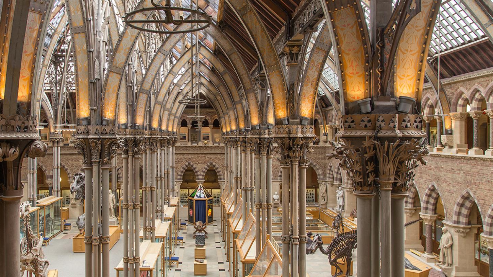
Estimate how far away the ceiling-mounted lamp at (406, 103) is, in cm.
389.6
